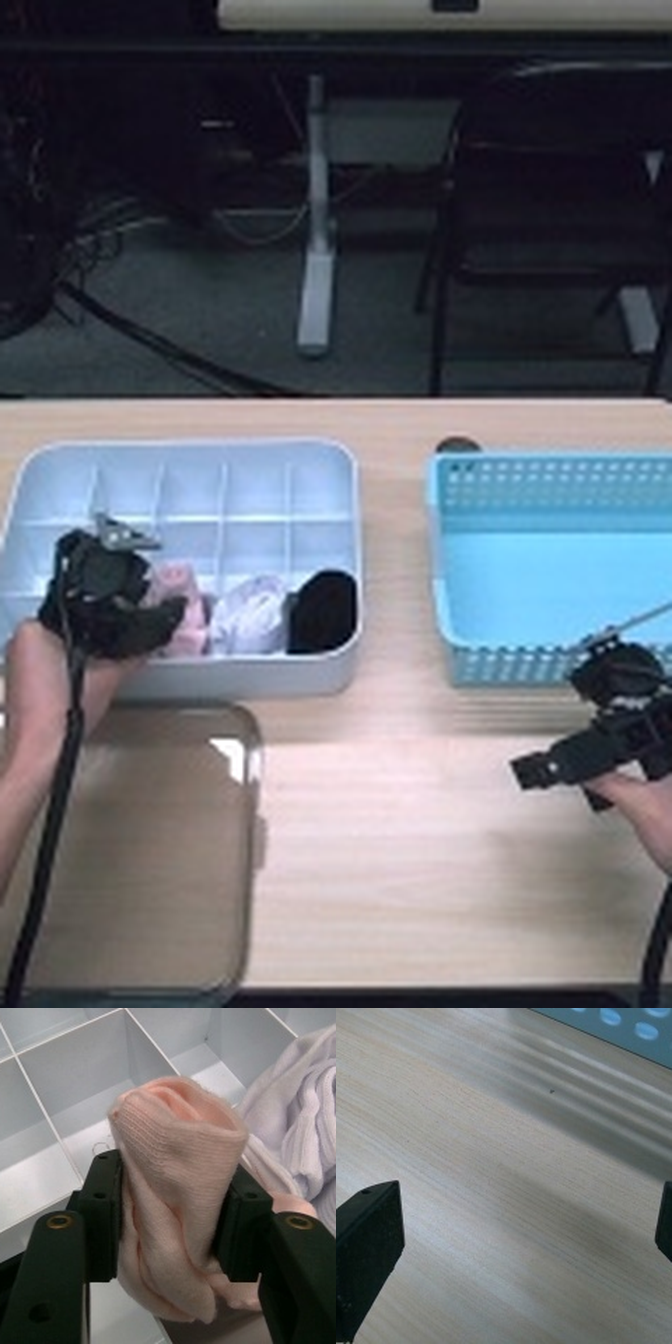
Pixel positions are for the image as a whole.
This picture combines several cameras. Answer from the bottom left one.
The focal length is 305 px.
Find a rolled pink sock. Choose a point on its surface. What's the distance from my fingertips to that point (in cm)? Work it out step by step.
Where the fingertips would meet: pixel (168, 1181), depth ≈ 11.2 cm
Rolled pink sock: pixel (174, 1134), depth ≈ 7.9 cm
Forward = object depth − fingertip depth = 7.9 − 11.2 = -3.3 cm
Right of the fingertips ≈ -0.1 cm
Down from the fingertips ≈ -1.3 cm
Distance = √(forward² + right² + down²) = √((-3.3)² + (-0.1)² + (-1.3)²) = 3.5 cm
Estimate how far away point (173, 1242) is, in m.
0.09
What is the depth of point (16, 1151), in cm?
19.0
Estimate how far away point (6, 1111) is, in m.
0.17
